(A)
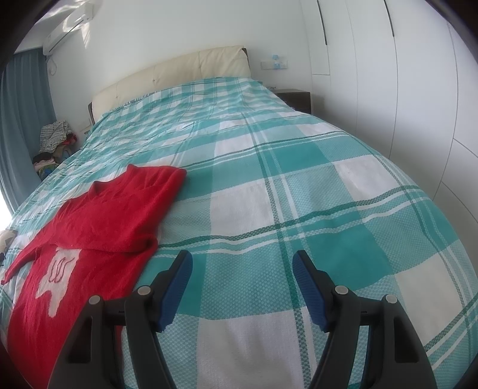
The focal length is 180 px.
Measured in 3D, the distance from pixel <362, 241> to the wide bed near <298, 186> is 10.2 centimeters.
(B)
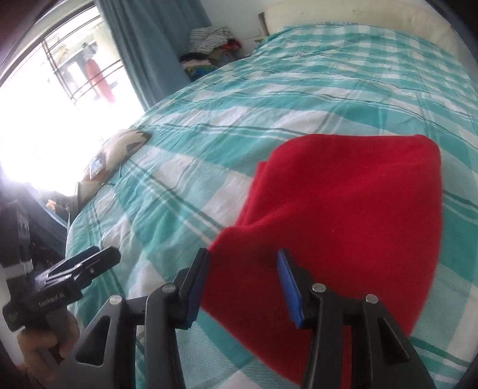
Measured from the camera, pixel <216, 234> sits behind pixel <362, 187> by 7.7 centimeters.
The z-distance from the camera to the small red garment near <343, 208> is 12.9 centimeters.
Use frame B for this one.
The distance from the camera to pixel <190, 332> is 14.3 centimeters.
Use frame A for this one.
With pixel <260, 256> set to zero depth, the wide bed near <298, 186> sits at 5.0 centimeters.
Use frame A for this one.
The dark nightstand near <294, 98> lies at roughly 126.1 centimeters from the camera.
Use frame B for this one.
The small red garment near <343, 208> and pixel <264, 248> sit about 7.0 centimeters from each other.
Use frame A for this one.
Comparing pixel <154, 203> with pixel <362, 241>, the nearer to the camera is pixel <362, 241>.
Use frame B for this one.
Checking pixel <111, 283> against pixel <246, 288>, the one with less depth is pixel <246, 288>.
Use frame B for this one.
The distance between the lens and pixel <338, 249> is 11.4 centimeters.
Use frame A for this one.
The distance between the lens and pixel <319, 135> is 29.1 centimeters.
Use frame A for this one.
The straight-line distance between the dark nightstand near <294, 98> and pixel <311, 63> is 59.3 centimeters.
